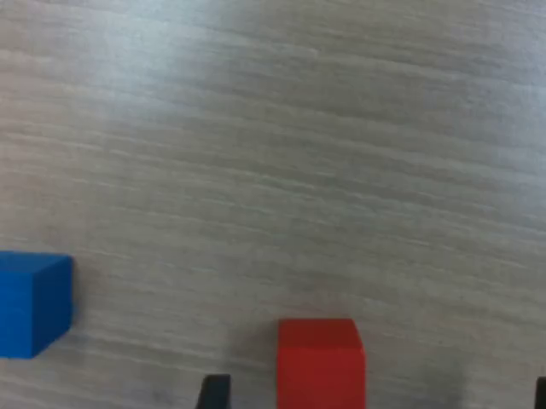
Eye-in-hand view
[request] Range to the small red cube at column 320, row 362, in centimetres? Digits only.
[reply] 14.7
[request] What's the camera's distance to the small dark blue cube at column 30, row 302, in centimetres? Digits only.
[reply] 14.8
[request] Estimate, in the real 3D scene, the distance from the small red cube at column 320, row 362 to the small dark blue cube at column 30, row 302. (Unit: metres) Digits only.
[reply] 0.083
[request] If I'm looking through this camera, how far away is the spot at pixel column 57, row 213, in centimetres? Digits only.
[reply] 17.2
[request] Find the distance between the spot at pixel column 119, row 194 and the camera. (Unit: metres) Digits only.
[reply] 0.171
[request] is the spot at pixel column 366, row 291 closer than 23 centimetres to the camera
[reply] Yes.
